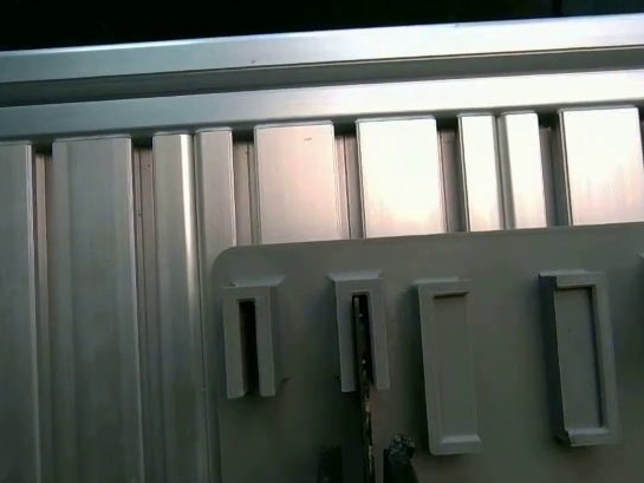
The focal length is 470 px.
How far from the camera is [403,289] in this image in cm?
16.9

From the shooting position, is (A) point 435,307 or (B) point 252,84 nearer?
(A) point 435,307

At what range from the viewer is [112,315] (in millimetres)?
174

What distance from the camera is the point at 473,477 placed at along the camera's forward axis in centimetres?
16.6

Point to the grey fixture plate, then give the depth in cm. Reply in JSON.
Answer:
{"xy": [300, 439], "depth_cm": 16.7}

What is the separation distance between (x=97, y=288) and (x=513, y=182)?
0.533ft

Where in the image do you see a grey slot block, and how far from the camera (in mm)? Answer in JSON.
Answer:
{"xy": [381, 333], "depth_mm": 151}

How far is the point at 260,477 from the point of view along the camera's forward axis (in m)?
0.166

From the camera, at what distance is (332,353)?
168 millimetres

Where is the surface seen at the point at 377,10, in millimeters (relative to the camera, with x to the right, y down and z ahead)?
(121, -504, 1029)

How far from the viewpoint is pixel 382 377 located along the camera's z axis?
0.149 m

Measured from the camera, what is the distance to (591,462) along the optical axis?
167 mm

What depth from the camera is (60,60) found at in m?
0.178

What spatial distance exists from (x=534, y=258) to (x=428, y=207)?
43 mm

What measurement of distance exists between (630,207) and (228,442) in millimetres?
175

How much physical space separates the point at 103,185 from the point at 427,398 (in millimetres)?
142

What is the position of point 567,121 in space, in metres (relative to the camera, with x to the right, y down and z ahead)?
(0.095, -0.047, 0.181)
